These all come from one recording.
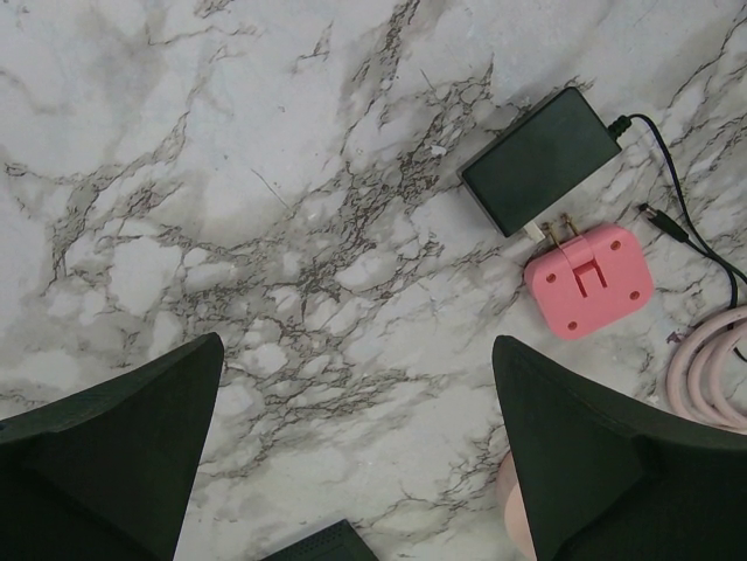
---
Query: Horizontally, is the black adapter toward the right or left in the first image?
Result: right
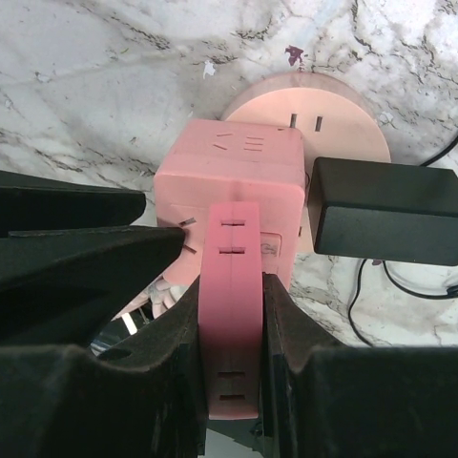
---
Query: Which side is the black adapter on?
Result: right
